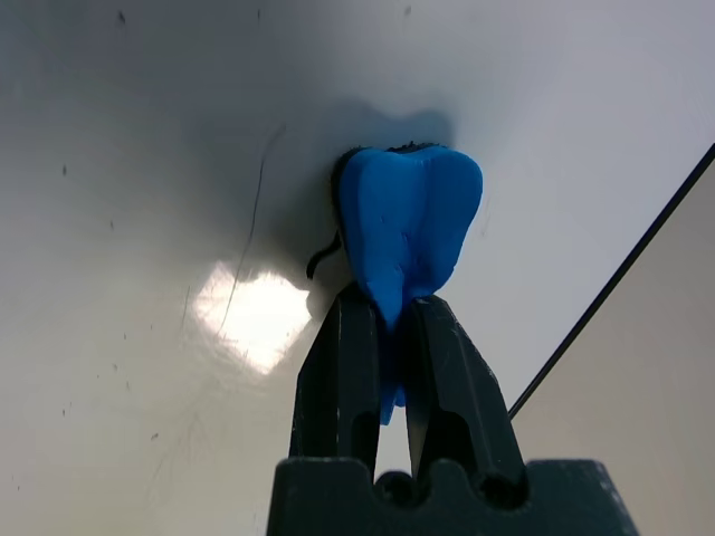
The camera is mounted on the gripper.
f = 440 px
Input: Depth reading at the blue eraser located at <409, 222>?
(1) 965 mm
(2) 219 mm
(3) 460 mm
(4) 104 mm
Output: 4
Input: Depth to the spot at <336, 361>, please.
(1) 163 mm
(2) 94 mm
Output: 2
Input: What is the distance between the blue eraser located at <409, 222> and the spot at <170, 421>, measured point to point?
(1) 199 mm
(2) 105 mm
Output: 2
